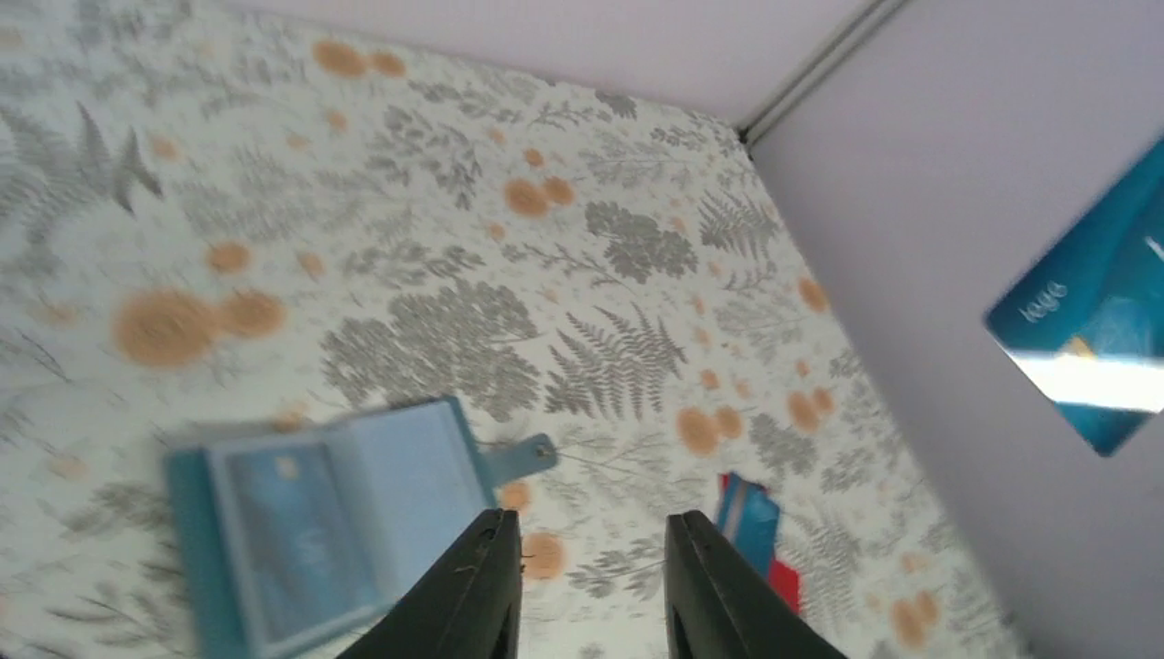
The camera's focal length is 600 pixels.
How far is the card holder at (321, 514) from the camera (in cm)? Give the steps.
Real size ≈ 15.3 cm
Edge pixels: (184, 563), (495, 501)
Size in pixels = √((495 − 184)² + (563 − 501)²) = 317 px
Distance = focal length × real size ÷ size in pixels = 600 × 15.3 ÷ 317 = 29.0 cm
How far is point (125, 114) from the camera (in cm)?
35.1
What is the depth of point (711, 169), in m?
0.70
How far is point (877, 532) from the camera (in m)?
0.54
